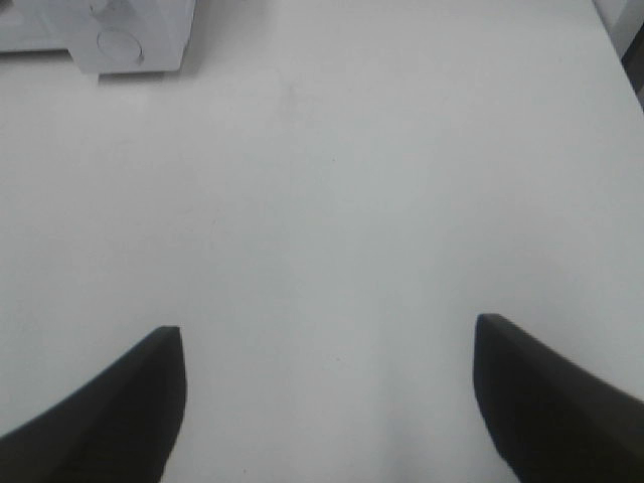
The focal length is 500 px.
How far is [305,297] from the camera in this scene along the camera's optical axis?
1.192 ft

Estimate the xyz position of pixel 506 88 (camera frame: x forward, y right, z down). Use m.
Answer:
(0.460, 0.167, -0.122)

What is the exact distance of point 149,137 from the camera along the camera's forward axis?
447mm

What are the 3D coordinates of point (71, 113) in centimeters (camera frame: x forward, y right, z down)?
(46.5, -23.0, -10.0)

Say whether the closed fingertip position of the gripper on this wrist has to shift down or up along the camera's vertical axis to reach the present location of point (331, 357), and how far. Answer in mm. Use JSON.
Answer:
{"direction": "down", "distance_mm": 60}

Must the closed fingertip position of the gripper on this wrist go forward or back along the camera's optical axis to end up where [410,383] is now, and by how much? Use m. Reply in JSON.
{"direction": "forward", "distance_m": 0.208}

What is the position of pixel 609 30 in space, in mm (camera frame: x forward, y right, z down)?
(493, 278, -187)

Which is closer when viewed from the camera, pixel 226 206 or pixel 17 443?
pixel 17 443

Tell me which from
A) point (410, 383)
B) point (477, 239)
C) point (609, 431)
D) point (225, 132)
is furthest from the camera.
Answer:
point (225, 132)

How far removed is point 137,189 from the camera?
0.418 m

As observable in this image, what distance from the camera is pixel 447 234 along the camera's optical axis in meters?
0.385

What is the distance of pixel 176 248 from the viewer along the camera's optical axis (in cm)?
38.9

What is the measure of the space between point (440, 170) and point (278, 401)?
0.222 metres

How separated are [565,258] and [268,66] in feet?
1.022

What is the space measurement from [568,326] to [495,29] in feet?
0.998

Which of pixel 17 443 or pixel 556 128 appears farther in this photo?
pixel 556 128

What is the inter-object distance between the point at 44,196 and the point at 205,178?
13.2 centimetres

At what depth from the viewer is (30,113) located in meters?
0.466

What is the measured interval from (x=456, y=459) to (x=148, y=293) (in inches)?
9.29

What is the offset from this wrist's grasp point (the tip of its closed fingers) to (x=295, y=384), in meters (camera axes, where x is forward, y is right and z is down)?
(0.211, -0.018, 0.076)

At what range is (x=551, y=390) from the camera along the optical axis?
0.283 feet

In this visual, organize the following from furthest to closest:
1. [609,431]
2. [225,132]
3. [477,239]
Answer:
[225,132]
[477,239]
[609,431]

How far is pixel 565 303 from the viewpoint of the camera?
0.354m

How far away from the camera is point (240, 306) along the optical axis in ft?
1.187

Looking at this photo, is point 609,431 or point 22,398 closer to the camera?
point 609,431

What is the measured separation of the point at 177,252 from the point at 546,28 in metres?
0.409

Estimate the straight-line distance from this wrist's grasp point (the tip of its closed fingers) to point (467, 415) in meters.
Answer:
0.234
